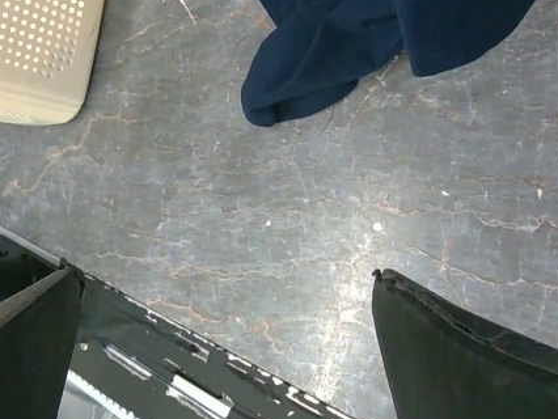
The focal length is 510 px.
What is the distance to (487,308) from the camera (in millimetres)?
364

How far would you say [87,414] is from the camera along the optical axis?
55.1 cm

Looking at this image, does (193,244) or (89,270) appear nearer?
(193,244)

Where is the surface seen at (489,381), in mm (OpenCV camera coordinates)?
(34, 28, 86)

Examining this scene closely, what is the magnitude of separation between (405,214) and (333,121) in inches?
3.83

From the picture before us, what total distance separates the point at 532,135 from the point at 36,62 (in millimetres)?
457

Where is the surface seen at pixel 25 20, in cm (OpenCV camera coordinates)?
(-25.1, -18.8, 48.9)

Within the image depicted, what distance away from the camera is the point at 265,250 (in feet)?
1.486

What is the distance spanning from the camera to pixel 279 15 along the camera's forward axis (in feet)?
1.494

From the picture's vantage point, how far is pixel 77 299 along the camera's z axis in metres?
0.145

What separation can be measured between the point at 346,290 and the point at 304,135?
0.134 meters

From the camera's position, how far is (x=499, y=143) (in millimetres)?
368

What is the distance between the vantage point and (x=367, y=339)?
1.324ft

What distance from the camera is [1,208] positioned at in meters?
0.659

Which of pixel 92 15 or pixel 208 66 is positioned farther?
pixel 92 15

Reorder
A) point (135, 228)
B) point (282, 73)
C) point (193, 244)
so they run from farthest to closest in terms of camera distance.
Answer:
1. point (135, 228)
2. point (193, 244)
3. point (282, 73)

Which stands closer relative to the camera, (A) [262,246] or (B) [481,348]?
(B) [481,348]

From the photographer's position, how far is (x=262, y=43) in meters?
0.425

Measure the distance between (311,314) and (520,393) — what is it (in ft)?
1.168

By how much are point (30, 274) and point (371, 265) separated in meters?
0.414

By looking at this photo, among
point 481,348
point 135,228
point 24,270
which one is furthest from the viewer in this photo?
point 24,270

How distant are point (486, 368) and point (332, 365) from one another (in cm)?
34.4

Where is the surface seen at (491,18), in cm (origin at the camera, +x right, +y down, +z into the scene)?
(7.4, -6.6, 18.8)
